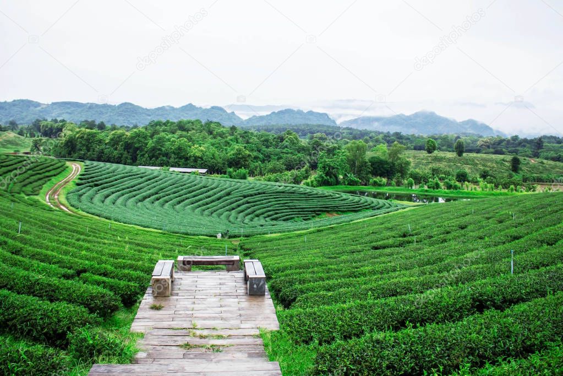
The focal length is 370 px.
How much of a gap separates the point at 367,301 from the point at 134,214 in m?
27.0

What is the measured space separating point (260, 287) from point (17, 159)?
48079 mm

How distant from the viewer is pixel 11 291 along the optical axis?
7734 millimetres

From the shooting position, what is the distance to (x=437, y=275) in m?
9.79

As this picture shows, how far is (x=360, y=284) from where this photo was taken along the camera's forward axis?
10.1 meters

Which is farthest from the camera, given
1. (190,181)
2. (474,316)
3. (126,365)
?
(190,181)

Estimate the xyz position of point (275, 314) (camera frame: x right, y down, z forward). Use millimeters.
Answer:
(-137, 2853, 8406)

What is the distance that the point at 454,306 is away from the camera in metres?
7.59

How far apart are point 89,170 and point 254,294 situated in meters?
47.8

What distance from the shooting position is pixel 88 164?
183 feet

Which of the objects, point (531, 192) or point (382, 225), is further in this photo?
point (531, 192)

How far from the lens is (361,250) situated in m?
15.2

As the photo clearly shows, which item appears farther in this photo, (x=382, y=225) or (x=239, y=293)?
(x=382, y=225)

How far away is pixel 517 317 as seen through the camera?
657 centimetres

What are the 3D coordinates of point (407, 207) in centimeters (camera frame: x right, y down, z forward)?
(1387, 215, 4097)

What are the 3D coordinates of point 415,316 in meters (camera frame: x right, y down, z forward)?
(2.66, 2.55, 7.38)

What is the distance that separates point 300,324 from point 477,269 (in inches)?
206

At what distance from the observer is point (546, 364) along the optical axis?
5.09 m

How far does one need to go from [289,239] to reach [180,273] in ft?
37.1

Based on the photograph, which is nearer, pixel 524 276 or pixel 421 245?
pixel 524 276

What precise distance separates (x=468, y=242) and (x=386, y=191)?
6481cm

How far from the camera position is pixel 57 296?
7949mm

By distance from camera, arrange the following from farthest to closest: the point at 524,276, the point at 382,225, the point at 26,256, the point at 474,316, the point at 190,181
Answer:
the point at 190,181
the point at 382,225
the point at 26,256
the point at 524,276
the point at 474,316
